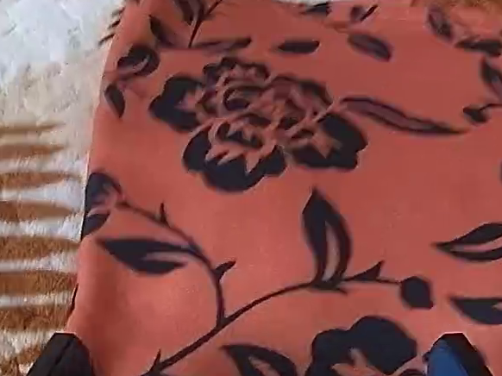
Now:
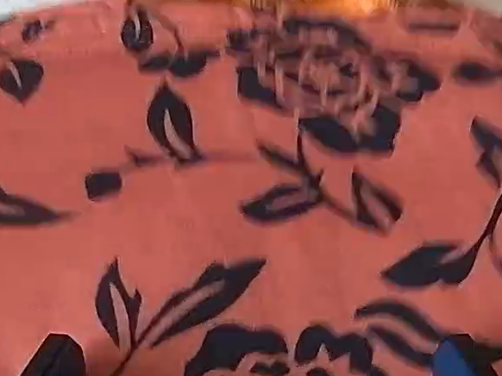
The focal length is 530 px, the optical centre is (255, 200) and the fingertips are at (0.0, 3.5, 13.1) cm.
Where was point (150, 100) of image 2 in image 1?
[479, 68]
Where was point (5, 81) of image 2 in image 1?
[359, 44]
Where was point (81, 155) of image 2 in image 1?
[450, 97]
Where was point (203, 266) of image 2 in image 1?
out of view
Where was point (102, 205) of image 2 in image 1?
[480, 128]
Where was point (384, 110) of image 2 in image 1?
out of view
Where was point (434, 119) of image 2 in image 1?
out of view
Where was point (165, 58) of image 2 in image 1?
[468, 42]
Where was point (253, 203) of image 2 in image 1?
out of view
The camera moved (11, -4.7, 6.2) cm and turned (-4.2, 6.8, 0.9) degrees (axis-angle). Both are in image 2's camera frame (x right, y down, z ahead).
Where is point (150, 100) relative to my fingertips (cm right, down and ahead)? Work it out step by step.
Same point in image 1: (479, 68)
Lens distortion: too large to triangulate
Estimated depth ≈ 17.1 cm
Right of the camera = (x - centre x) * depth / focal length = (150 - 255) * 17.1 / 530 = -3.4 cm
Down from the camera = (y - centre y) * depth / focal length = (100 - 200) * 17.1 / 530 = -3.2 cm
From the fingertips = (right, down, depth) - fingertips = (-3.4, -3.2, 17.1) - (0.0, 3.5, 13.1) = (-3.4, -6.7, 4.0) cm
Between the fingers? no
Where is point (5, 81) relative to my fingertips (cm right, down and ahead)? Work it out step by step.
Same point in image 1: (359, 44)
Lens distortion: too large to triangulate
Estimated depth ≈ 17.3 cm
Right of the camera ≈ -9.0 cm
Down from the camera ≈ -4.3 cm
From the fingertips = (right, down, depth) - fingertips = (-9.0, -4.3, 17.3) - (0.0, 3.5, 13.1) = (-9.0, -7.8, 4.2) cm
Between the fingers? no
